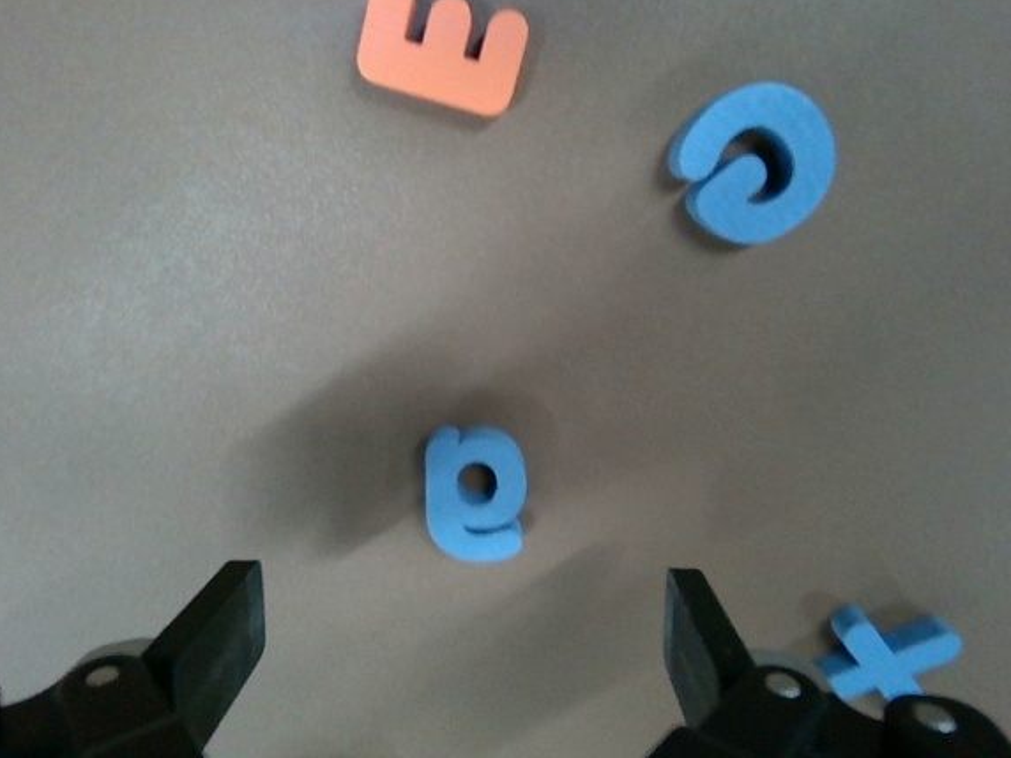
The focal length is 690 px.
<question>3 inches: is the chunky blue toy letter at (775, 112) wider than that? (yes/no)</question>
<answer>no</answer>
